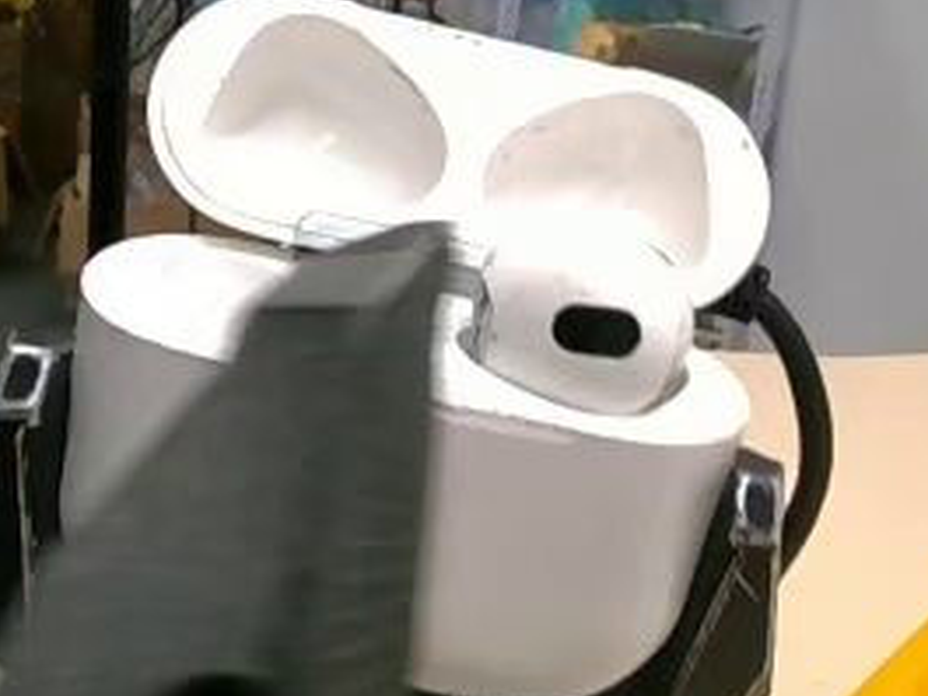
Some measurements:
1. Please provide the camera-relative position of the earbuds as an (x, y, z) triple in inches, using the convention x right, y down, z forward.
(-0.2, 0.6, 5.9)
